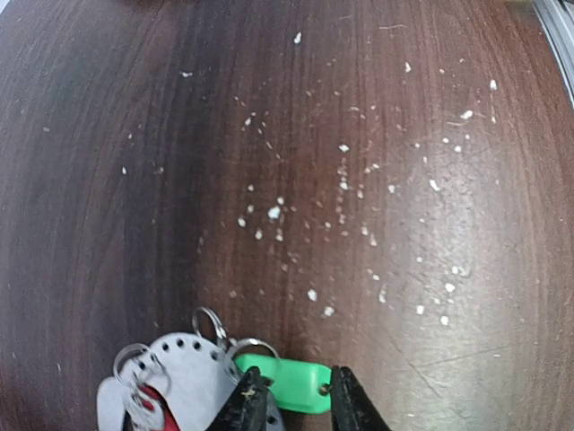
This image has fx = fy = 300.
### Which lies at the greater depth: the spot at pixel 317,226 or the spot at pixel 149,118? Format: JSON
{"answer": "spot at pixel 149,118"}

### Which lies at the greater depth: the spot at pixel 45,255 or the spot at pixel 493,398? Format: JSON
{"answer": "spot at pixel 45,255"}

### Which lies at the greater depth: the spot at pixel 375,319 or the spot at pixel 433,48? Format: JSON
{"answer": "spot at pixel 433,48"}

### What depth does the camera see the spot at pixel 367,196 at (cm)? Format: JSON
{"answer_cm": 13.3}

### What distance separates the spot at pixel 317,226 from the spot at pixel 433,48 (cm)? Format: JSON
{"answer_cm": 12.6}

